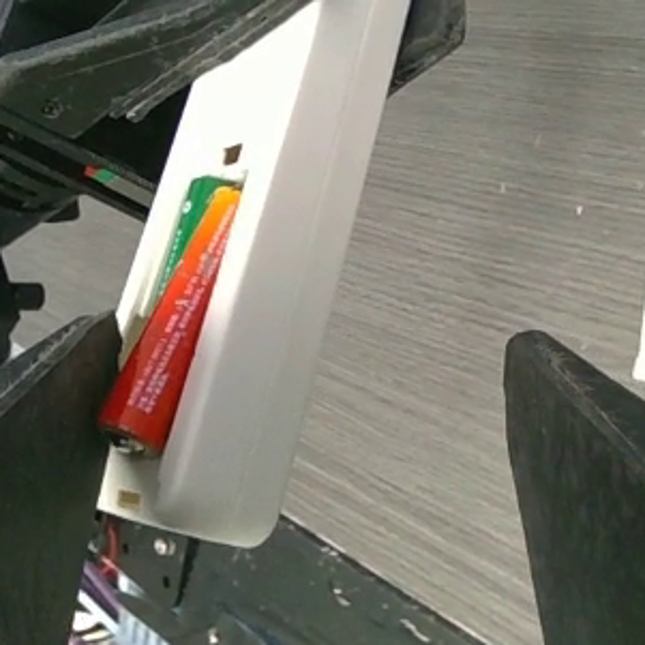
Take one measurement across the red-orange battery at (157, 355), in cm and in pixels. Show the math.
Actual span ~ 4.1 cm
Edges: (125, 451), (208, 203)
Span in pixels = sqrt((208 - 125)**2 + (451 - 203)**2) = 262 px
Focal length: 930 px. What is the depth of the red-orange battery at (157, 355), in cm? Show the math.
Depth = focal length * actual span / span in pixels = 930 * 4.1 / 262 = 14.6 cm
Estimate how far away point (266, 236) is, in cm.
14.1
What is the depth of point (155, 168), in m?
0.209
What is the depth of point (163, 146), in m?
0.209
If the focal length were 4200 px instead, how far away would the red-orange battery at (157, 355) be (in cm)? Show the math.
Depth = focal length * actual span / span in pixels = 4200 * 4.1 / 262 = 65.7 cm
